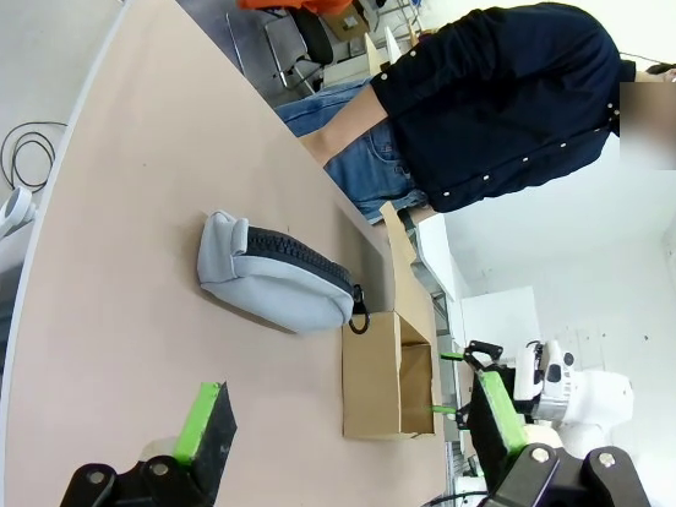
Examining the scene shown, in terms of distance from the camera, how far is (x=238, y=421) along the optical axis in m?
0.403

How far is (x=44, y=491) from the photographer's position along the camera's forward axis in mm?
205

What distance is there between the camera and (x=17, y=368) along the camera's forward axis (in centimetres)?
21.4

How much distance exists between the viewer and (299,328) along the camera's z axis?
1.621 ft

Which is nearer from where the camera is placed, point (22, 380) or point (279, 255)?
point (22, 380)

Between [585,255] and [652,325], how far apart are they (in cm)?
82.1

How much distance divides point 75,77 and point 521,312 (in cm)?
240.5

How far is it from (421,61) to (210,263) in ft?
1.859

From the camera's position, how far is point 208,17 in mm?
1965

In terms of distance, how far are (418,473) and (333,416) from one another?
44.1 centimetres

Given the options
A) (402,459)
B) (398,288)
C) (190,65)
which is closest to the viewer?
(190,65)

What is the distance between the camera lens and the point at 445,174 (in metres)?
0.846

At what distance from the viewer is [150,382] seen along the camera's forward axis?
1.035ft

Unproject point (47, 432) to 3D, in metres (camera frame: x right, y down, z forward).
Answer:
(-0.183, 0.115, 0.222)

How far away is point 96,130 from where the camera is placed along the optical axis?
30.9 centimetres

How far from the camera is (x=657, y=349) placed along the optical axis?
9.091ft

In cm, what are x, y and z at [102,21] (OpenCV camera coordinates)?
(-85.1, -84.9, 129.9)

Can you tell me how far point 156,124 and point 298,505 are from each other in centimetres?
44.1

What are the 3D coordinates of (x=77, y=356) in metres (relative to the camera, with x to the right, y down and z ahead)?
(-0.176, 0.071, 0.260)

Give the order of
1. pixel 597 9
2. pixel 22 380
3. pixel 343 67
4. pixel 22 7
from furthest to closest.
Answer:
pixel 343 67
pixel 597 9
pixel 22 7
pixel 22 380

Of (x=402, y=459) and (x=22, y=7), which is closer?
(x=402, y=459)

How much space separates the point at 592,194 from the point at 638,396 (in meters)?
1.592

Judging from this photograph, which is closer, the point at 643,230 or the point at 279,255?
the point at 279,255
